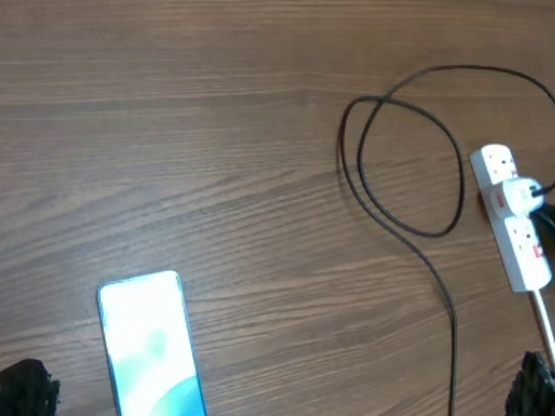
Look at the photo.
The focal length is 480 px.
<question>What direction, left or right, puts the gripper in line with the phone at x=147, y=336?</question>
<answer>left</answer>
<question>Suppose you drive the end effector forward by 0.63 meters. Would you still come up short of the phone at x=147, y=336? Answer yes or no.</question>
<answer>no</answer>
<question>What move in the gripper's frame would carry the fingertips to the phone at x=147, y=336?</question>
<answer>0.131 meters left; 0.223 meters down; 0.279 meters forward</answer>
